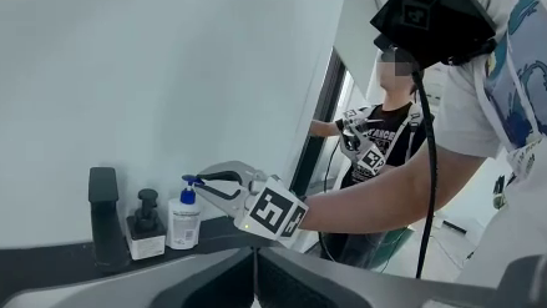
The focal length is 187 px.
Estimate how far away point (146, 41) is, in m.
0.269
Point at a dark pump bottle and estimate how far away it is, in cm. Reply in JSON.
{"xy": [145, 231], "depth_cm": 30.8}
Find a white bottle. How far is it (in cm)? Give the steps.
Position in the image: (185, 224)
Edges: (168, 212), (199, 213)
Apparent span = √((199 - 168)² + (213 - 212)²) = 31 px
True span ≈ 6.2 cm
Distance from the camera = focal length · true span / apparent span = 187 · 6.2 / 31 = 37.4 cm
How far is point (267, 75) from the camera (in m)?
0.493
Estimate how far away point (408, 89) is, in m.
0.603
